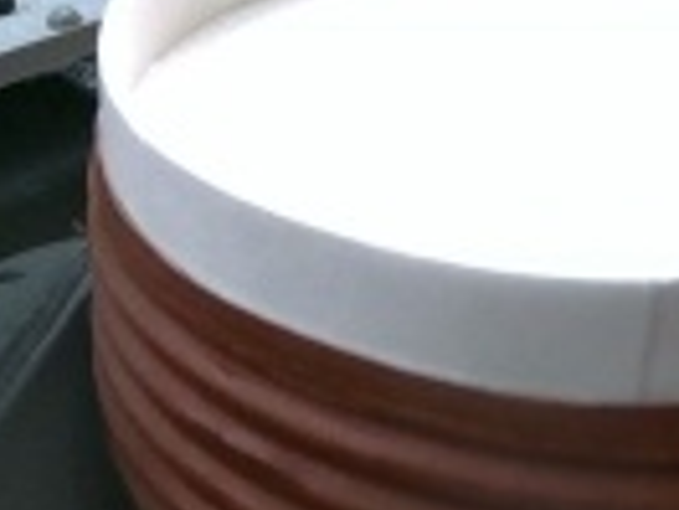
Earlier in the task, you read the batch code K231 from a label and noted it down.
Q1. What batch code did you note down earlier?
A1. The batch code I noted down was K231.

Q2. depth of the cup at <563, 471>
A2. 2.4 in.

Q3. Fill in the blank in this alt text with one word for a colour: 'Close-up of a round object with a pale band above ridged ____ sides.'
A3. Brown

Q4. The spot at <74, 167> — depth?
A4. 6.3 in.

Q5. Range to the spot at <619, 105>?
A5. 2.9 in.

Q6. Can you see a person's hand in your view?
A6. No, no hand is visible.

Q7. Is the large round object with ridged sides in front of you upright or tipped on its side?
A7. Upright

